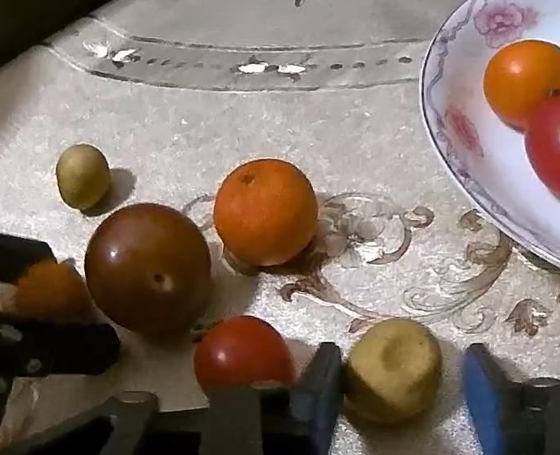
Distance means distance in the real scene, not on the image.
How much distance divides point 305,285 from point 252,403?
108 mm

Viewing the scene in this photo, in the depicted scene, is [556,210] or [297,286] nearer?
[556,210]

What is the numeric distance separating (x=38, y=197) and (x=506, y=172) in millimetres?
203

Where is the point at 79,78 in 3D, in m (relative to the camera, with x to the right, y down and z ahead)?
(-0.112, -0.079, 0.309)

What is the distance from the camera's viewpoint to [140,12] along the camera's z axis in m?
0.335

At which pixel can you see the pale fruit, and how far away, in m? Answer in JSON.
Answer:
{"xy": [393, 372], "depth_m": 0.134}

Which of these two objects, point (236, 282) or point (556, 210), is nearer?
point (556, 210)

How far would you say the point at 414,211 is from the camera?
0.668 feet

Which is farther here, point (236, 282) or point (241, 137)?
point (241, 137)

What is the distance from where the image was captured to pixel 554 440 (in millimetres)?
72

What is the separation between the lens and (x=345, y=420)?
0.165 metres

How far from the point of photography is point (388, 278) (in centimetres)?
19.0

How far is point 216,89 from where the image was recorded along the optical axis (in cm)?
27.7

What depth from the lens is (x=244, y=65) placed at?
0.283m

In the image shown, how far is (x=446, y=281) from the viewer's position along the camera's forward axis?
183 mm

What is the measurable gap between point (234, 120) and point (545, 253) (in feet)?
0.513

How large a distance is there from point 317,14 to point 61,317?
200 millimetres

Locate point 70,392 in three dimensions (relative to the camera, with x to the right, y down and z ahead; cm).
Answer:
(-7.6, 5.7, 19.7)
